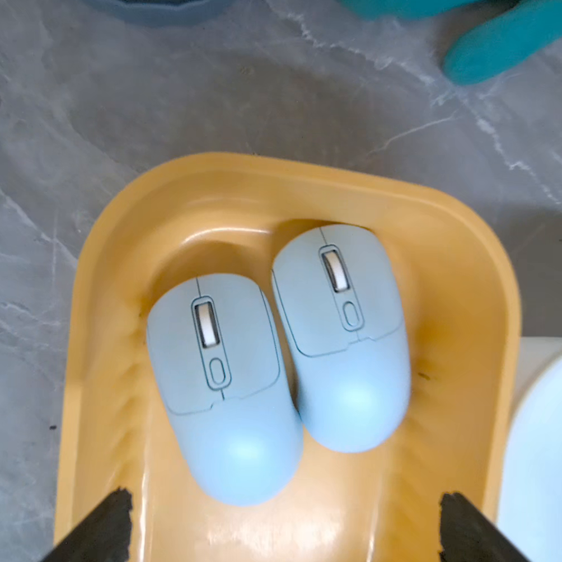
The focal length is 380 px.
- What three-part shift, in the hand's frame, reaches the blue mouse at (211, 329)? No need to be exact.
- Left 1 in, up 0 in and forward 3 in.
